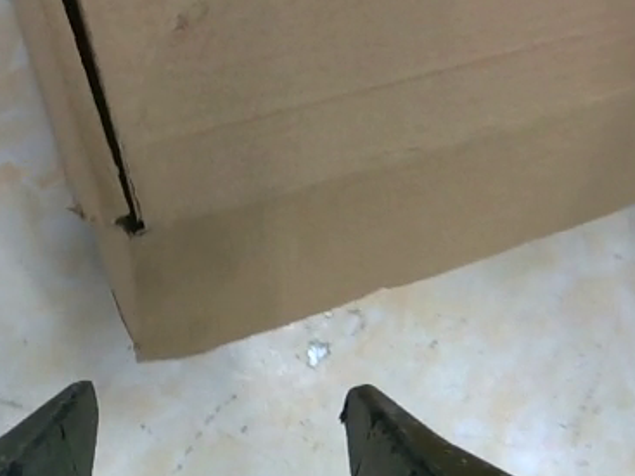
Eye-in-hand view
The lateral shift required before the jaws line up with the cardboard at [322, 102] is 2.0 cm right.
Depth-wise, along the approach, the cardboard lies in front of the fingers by 5.1 cm.
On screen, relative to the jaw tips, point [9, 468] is lower.
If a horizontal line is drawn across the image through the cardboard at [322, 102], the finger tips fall below it.
